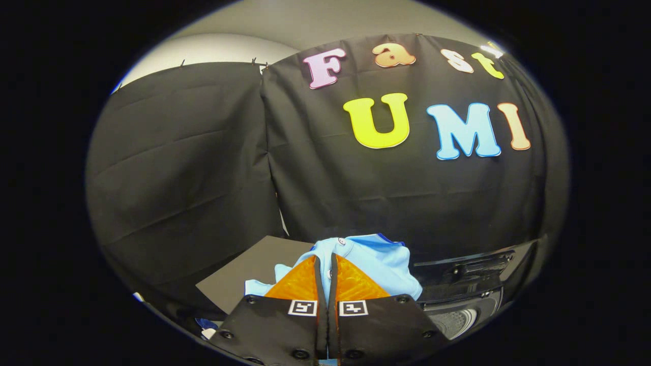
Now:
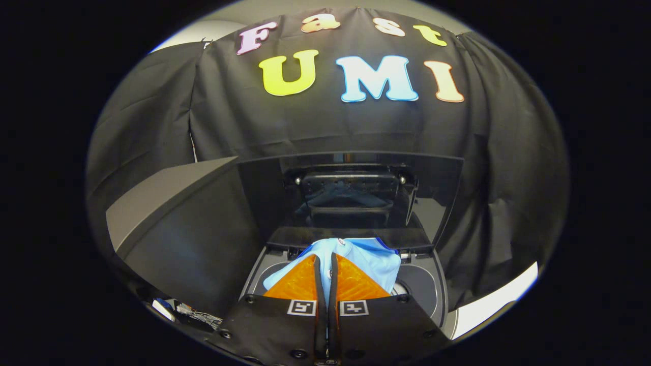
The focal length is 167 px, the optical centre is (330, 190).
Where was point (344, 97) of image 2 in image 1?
[439, 155]
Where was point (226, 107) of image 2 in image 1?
[314, 156]
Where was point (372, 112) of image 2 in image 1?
[463, 169]
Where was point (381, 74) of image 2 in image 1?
[470, 128]
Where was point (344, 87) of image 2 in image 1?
[438, 142]
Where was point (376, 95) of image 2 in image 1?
[468, 152]
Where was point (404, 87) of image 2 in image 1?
[490, 141]
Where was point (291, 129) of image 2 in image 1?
[388, 185]
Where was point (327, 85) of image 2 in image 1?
[420, 138]
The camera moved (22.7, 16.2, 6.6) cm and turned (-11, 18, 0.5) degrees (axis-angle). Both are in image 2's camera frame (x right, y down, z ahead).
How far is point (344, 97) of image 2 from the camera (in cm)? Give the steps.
In image 1: (439, 155)
Lens distortion: too large to triangulate
Depth ~ 65.3 cm
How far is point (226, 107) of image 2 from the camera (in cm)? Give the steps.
In image 1: (314, 156)
Lens distortion: too large to triangulate
Depth ~ 67.1 cm
